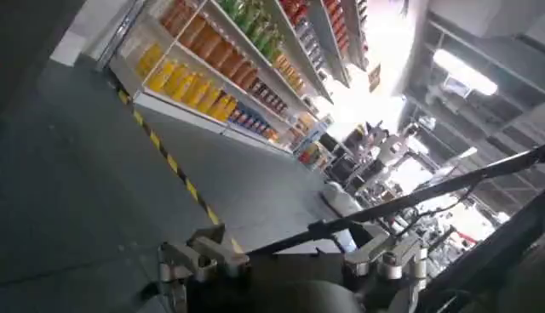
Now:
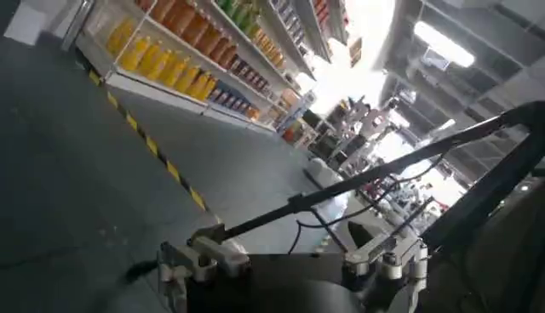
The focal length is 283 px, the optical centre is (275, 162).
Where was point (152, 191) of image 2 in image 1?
[170, 209]
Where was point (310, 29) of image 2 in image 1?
[330, 55]
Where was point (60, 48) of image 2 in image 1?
[95, 69]
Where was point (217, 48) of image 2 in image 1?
[239, 71]
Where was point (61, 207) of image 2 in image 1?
[84, 220]
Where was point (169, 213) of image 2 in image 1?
[186, 232]
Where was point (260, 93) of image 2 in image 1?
[278, 116]
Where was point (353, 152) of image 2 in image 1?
[370, 177]
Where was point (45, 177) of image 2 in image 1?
[72, 190]
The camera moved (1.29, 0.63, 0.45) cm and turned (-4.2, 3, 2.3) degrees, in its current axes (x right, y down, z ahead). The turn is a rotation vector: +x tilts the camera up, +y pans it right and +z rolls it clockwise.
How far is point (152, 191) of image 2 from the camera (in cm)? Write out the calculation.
Match in image 1: (170, 209)
Lens distortion: small
With the camera's turn undone = (170, 209) rotated by (4.2, -3, -2.3) degrees = (156, 193)
Shift in x = 156 - 152 = 4 px, too small to triangulate
Estimated depth ~ 114.1 cm
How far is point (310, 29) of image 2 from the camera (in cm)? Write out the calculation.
Match in image 1: (330, 55)
Lens distortion: small
With the camera's turn undone = (330, 55) rotated by (4.2, -3, -2.3) degrees = (311, 30)
Shift in x = 311 - 310 = 1 px, too small to triangulate
Estimated depth ~ 270.6 cm
